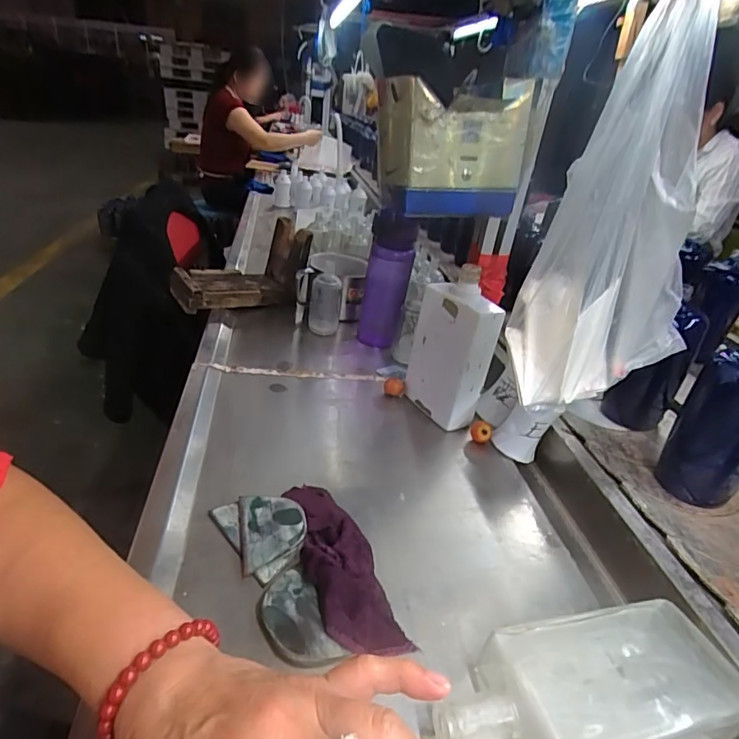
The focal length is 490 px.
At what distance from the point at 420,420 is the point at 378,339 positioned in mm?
216

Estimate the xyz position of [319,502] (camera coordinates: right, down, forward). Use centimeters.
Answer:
(-5.1, 13.5, 48.6)

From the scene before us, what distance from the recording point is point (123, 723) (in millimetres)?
199

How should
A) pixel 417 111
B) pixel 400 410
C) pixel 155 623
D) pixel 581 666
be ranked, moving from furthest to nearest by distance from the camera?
pixel 400 410, pixel 417 111, pixel 581 666, pixel 155 623

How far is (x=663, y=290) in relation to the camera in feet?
1.523

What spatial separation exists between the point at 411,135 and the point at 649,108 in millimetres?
219

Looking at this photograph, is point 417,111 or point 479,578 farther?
point 417,111

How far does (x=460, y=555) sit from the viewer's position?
475 millimetres

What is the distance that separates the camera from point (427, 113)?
530mm

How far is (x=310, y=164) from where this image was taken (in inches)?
99.04

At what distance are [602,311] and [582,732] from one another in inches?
12.67

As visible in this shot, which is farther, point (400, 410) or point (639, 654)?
point (400, 410)

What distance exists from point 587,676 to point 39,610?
0.344 m

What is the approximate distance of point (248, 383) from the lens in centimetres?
69.1

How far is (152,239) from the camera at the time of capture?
106.3 centimetres

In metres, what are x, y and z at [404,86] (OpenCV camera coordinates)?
(0.035, -0.296, 0.523)

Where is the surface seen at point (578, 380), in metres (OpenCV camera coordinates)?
(0.199, 0.012, 0.477)

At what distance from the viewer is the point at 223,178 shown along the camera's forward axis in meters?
2.566

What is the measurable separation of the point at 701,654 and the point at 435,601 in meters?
0.199

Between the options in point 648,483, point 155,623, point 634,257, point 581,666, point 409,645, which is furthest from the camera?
point 648,483

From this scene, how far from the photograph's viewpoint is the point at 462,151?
1.797 feet

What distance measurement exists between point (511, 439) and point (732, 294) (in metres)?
0.535

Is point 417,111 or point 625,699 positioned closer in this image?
point 625,699
